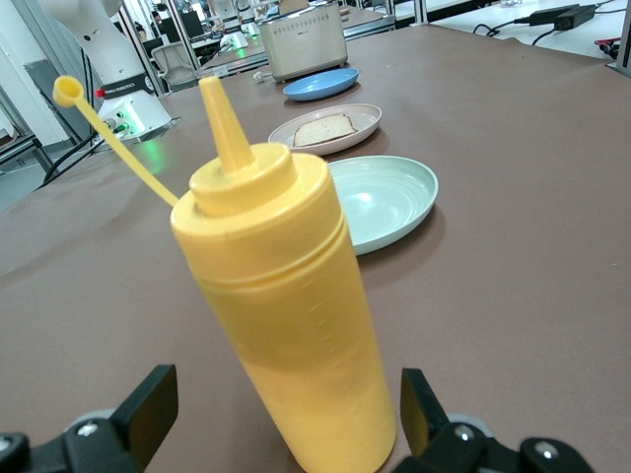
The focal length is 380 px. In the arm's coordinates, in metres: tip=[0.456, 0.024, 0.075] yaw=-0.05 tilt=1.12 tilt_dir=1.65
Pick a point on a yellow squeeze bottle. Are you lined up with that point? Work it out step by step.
Yellow squeeze bottle: pixel (286, 296)
Spot straight below the gripper: (292, 377)
Offset right in the picture ≈ 0.014 m
Offset up in the picture ≈ -0.009 m (measured parallel to the ground, though from here the point appears above the landing spot)
Picture right, in the arm's axes = (cos(yaw), sin(yaw)) = (cos(-0.05), sin(-0.05)) = (0.999, -0.050)
Picture up, in the arm's axes = (-sin(yaw), cos(yaw)) = (0.050, 0.999)
Move = offset right * picture right + offset up * picture up = 0.014 * (0.999, -0.050) + (-0.009) * (0.050, 0.999) = (0.014, -0.010) m
Goal = tip + move = (0.456, 0.024) + (0.014, -0.010) = (0.470, 0.014) m
Distance to move = sqrt(0.014^2 + (-0.010)^2) = 0.017 m
Lined up (within 0.02 m)? 0.017 < 0.02, so yes
